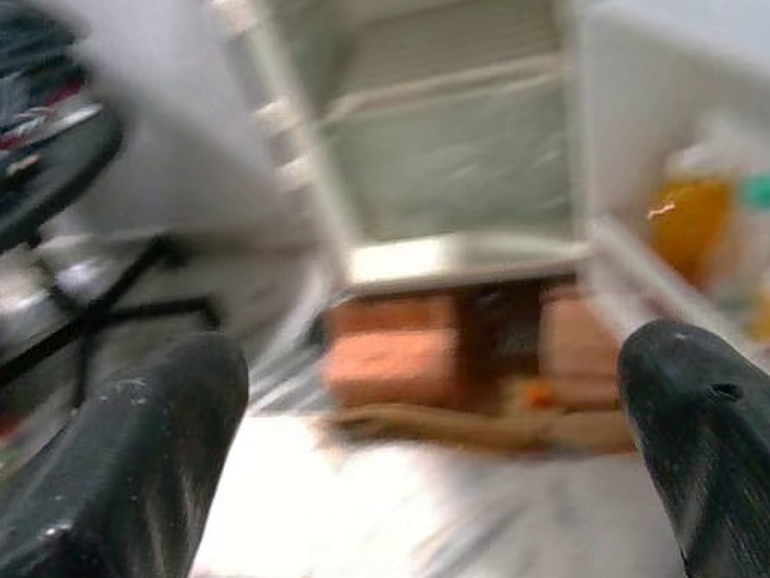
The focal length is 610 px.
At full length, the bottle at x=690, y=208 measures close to 111 mm.
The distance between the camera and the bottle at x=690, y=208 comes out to 534 mm.
